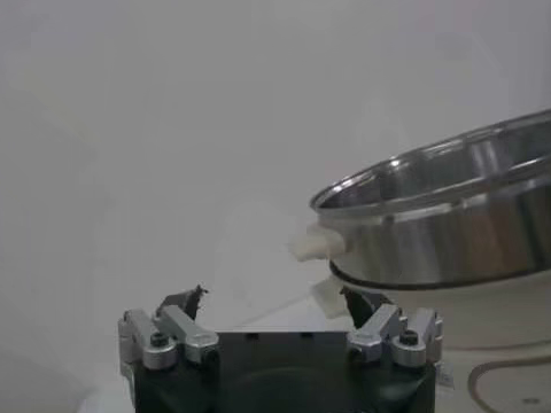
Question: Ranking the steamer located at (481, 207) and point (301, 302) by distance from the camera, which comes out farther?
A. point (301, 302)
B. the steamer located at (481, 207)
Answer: A

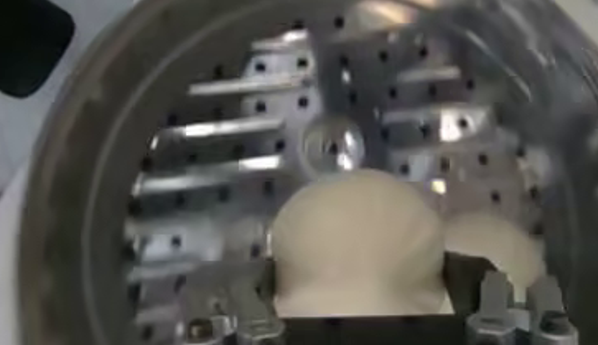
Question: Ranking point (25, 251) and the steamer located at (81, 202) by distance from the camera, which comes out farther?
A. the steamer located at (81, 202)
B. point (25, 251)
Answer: A

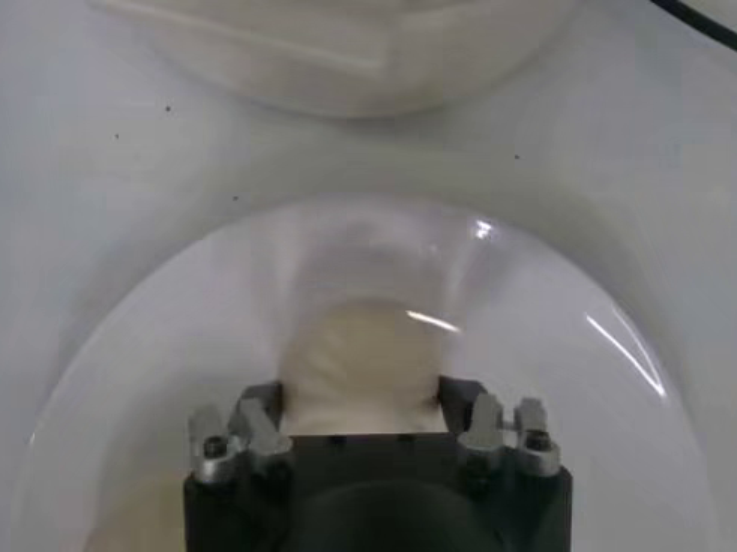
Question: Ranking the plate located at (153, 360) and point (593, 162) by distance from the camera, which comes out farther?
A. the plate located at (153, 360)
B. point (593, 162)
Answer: B

